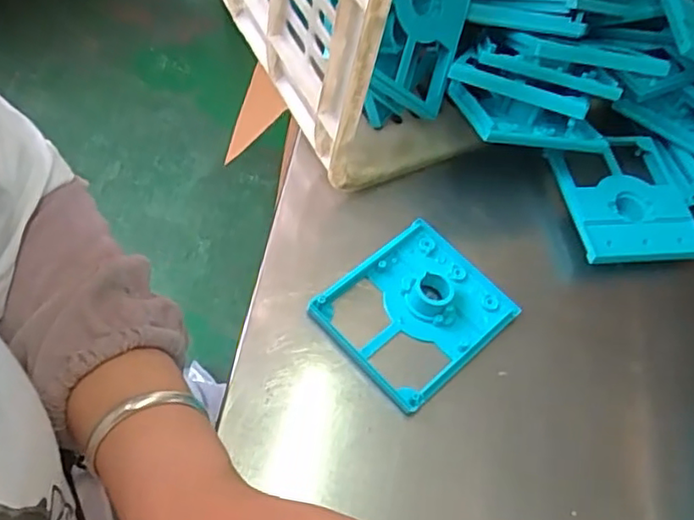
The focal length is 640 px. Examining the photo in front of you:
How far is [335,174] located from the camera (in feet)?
1.501

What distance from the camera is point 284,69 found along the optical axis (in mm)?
482

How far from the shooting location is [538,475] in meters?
0.403

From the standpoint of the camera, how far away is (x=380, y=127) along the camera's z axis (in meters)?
0.504

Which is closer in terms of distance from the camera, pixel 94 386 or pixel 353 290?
pixel 94 386

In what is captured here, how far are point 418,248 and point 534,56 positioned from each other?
153 mm

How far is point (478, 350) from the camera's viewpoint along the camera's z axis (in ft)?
1.424

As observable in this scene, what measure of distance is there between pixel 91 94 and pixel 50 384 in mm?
1376

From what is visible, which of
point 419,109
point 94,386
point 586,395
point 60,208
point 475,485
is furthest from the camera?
point 419,109

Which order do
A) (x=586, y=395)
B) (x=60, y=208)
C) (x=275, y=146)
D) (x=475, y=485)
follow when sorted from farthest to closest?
(x=275, y=146) > (x=586, y=395) > (x=475, y=485) > (x=60, y=208)

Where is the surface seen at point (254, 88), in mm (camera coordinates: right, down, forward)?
(-144, -262, 986)

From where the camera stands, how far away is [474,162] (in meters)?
0.532

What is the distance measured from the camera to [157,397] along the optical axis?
268mm

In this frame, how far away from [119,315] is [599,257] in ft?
1.130

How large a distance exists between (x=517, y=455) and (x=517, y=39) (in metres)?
0.300

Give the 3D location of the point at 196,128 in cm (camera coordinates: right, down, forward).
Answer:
(-34.1, -29.4, 142.2)

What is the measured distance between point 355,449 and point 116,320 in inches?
6.88

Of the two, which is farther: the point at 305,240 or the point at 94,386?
the point at 305,240

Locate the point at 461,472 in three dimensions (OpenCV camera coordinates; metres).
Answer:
(0.069, 0.131, 0.392)

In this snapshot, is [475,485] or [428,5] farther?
[428,5]

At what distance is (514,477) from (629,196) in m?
0.241

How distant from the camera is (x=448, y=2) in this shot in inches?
18.80

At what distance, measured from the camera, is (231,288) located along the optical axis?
48.65 inches
